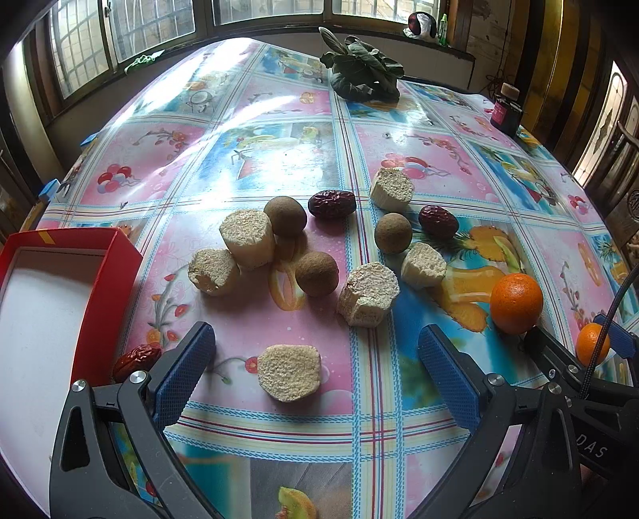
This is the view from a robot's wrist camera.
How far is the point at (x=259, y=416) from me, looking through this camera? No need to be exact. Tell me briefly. Looks like 9 centimetres.
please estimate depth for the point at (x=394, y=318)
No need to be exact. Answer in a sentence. It's about 12 centimetres away.
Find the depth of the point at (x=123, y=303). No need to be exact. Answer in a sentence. The camera is 11 centimetres from the point at (x=123, y=303).
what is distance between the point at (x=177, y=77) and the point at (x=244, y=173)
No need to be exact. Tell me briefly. Approximately 27 centimetres.
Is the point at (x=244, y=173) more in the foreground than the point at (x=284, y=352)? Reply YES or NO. NO
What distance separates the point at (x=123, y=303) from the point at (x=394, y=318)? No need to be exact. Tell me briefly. 16 centimetres or so.
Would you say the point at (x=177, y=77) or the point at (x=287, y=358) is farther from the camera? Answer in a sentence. The point at (x=177, y=77) sits farther back.
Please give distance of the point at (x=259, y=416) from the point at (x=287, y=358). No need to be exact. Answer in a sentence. They're about 3 centimetres apart.
